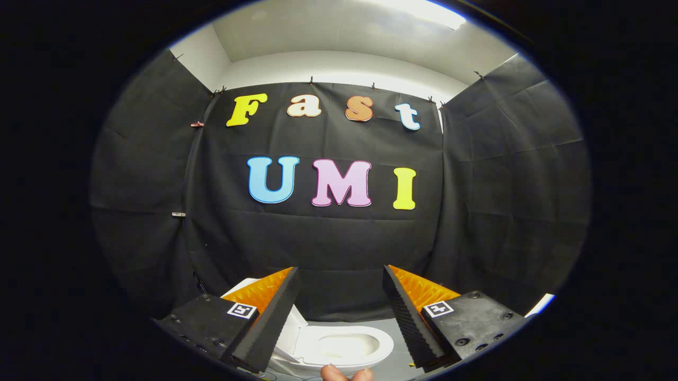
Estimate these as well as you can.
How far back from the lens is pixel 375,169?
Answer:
around 104.0 centimeters
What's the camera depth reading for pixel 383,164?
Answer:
around 105.2 centimeters
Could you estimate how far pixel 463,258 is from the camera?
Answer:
around 83.2 centimeters
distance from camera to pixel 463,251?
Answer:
around 85.4 centimeters
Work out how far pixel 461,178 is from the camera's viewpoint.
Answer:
around 96.5 centimeters
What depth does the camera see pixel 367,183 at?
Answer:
around 102.2 centimeters
